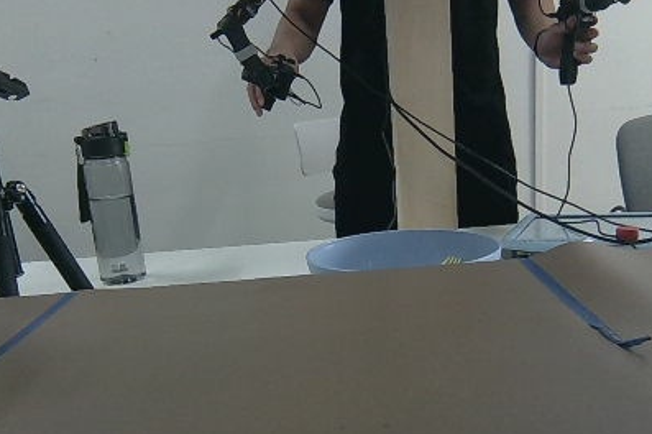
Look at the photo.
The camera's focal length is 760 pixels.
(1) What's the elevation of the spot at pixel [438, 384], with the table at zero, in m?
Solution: 0.000 meters
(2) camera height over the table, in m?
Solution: 0.164 meters
